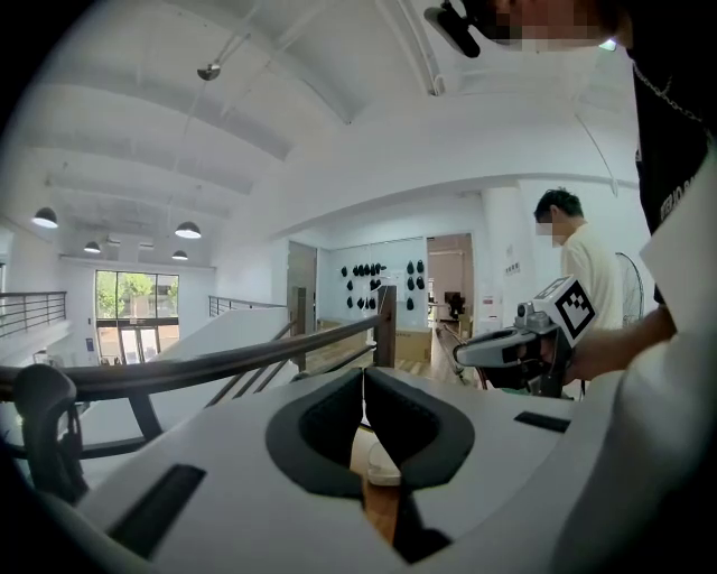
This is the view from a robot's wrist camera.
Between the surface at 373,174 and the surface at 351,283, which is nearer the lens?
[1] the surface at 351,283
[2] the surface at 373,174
2
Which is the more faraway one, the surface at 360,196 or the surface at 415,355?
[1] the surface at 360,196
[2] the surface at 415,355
2
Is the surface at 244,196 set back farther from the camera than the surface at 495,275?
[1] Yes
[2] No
1
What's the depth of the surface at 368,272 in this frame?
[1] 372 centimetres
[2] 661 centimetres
1
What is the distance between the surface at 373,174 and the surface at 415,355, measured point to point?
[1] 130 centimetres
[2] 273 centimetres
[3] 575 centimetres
2
